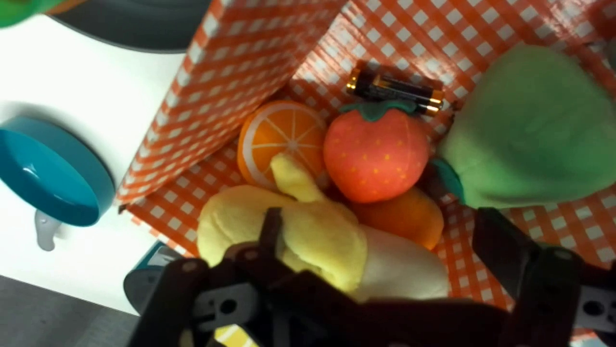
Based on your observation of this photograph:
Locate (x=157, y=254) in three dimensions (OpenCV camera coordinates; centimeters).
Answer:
(-9.9, 5.2, 22.9)

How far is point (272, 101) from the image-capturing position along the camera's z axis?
19.6 cm

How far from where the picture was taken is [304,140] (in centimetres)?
18.5

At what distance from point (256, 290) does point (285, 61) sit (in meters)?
0.11

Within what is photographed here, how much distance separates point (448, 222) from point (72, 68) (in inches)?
10.98

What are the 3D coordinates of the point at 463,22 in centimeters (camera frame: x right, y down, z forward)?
(7.1, -6.9, 16.2)

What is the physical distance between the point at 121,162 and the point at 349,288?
24.1 centimetres

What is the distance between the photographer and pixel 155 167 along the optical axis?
0.16 metres

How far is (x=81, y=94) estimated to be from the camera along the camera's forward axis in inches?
10.54

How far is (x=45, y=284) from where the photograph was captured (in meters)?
0.52

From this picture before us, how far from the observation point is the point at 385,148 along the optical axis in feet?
0.53

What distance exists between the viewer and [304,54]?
18.5 cm

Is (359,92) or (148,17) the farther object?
(148,17)

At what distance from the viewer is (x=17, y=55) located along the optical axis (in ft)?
0.86

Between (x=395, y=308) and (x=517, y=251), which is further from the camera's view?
(x=517, y=251)

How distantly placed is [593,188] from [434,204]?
0.07 metres

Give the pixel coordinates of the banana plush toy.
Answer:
(327,236)
